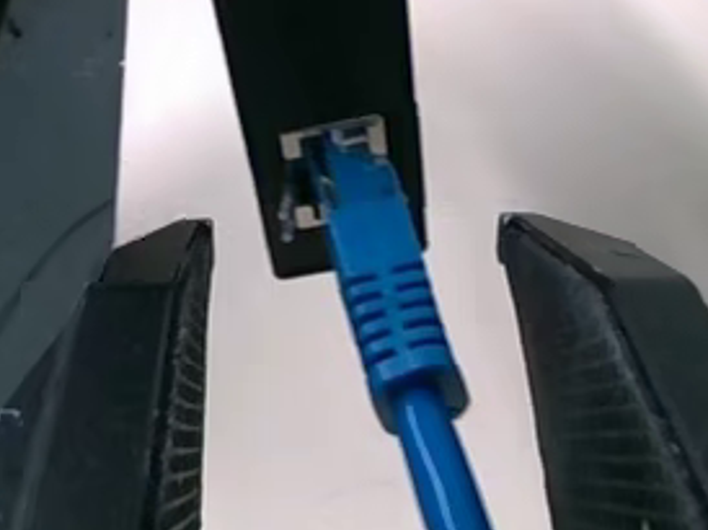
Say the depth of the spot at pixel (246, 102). Approx. 127mm.
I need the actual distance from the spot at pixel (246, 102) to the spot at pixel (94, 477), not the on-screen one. Approx. 73mm.
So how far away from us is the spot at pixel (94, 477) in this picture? Approx. 62mm.
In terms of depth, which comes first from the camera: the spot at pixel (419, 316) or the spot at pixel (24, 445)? The spot at pixel (24, 445).
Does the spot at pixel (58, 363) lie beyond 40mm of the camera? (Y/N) Y.
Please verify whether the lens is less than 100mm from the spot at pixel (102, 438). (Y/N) Y.
